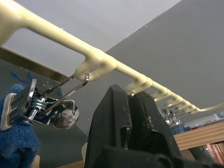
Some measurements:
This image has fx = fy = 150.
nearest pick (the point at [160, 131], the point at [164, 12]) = point at [160, 131]
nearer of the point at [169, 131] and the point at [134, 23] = point at [169, 131]
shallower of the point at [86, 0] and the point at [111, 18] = point at [86, 0]
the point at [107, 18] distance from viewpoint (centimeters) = 78.4
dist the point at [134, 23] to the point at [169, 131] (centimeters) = 88.0
